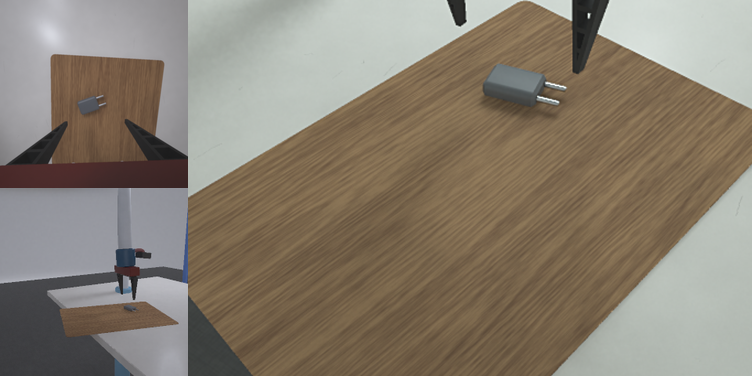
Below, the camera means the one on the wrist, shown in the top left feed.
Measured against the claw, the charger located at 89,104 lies left.
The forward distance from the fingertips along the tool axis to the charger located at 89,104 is 5 cm.
